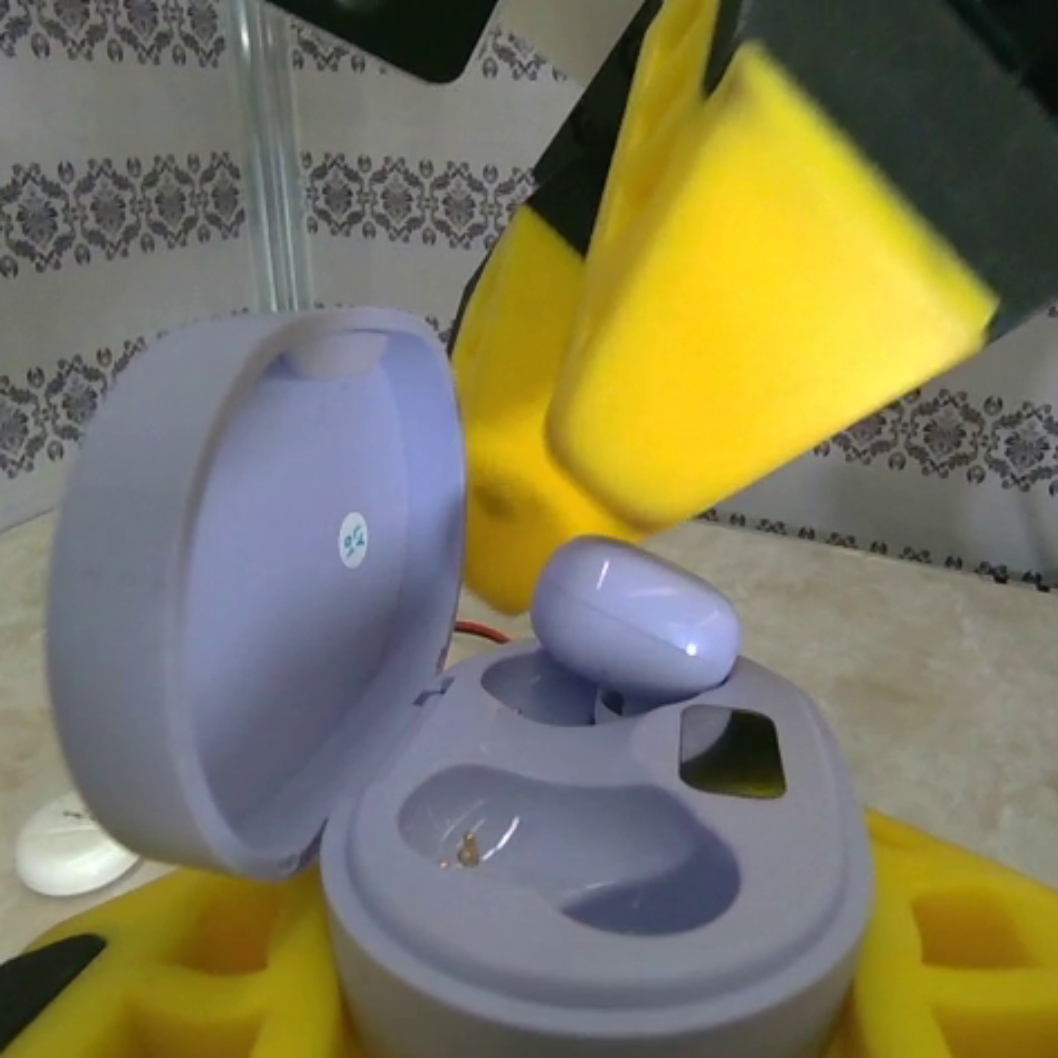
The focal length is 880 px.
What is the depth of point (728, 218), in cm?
7.4
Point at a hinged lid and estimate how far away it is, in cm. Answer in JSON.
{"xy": [258, 553], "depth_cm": 7.1}
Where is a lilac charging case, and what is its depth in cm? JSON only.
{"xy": [307, 564], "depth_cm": 8.0}
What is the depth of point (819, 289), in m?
0.076
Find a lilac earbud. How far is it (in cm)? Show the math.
Position in the image: (620, 616)
Edges: (537, 587), (723, 680)
Apparent size = √((723 - 537)² + (680 - 587)²) = 208 px
Real size ≈ 2.0 cm
Distance from the camera = focal length · real size / apparent size = 880 · 2.0 / 208 = 8.5 cm
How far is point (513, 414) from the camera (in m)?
0.120
